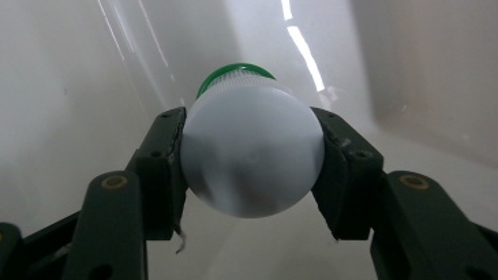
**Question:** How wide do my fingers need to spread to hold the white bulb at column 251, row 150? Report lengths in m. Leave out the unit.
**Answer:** 0.041

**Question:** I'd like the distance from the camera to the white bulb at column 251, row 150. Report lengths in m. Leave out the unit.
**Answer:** 0.083

